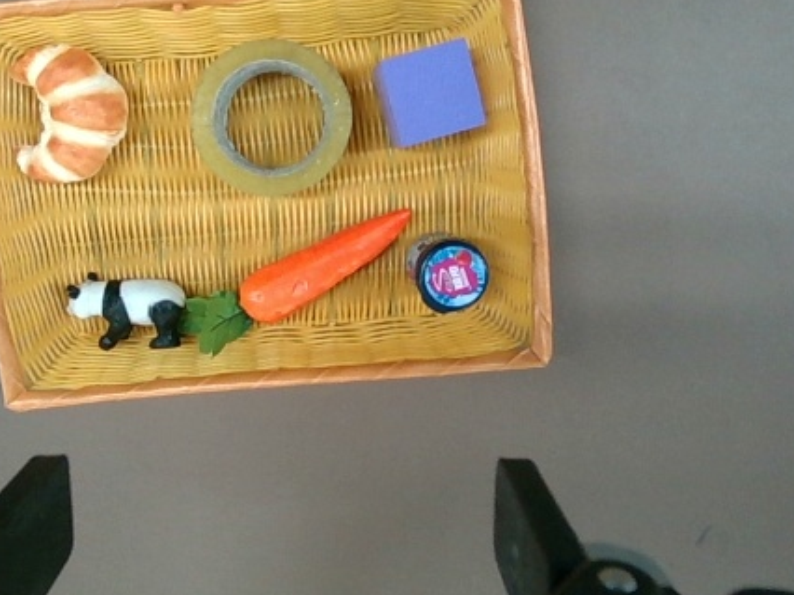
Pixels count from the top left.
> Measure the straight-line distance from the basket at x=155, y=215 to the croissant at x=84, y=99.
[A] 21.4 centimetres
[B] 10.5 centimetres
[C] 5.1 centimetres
B
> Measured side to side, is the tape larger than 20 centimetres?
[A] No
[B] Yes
A
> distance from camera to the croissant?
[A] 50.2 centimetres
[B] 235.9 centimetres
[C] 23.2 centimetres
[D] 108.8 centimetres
A
